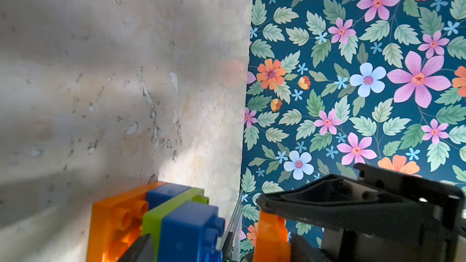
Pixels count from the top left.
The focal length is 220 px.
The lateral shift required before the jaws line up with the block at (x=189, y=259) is 1.4 cm to the left.
